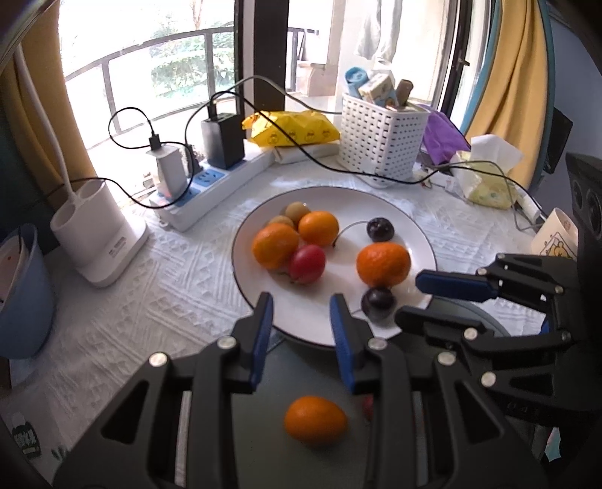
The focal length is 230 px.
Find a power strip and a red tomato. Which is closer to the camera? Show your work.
Power strip: pixel (214, 184), depth ≈ 25.3 cm
Red tomato: pixel (308, 262), depth ≈ 17.8 cm
Comparison: 17.8 < 25.3
Closer: red tomato
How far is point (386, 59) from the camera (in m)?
0.896
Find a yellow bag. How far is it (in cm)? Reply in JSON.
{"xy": [308, 126], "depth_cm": 30.8}
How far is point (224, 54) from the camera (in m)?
1.255
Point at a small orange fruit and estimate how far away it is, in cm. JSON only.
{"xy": [383, 263], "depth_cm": 15.9}
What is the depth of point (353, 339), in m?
0.081
